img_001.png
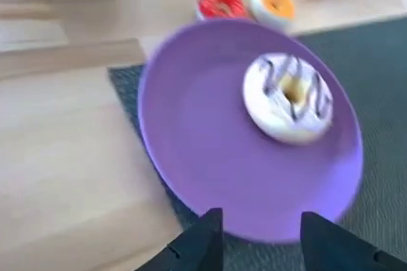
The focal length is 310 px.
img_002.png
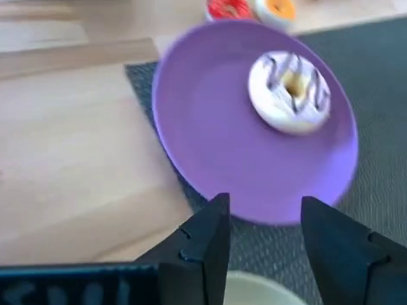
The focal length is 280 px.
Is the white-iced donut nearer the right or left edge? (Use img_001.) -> right
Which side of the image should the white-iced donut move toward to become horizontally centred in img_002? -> left
